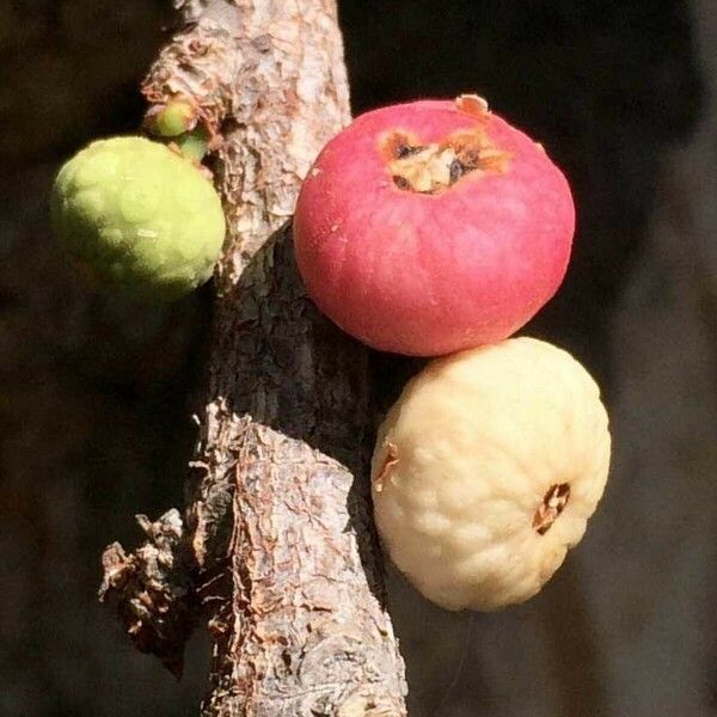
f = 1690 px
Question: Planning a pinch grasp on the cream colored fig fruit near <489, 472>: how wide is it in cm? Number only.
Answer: 2.5

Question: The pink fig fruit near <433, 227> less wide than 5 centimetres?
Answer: Yes

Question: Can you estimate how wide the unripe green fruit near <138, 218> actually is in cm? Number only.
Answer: 1.7

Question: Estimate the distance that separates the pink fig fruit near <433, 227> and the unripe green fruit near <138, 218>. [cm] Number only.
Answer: 2.8

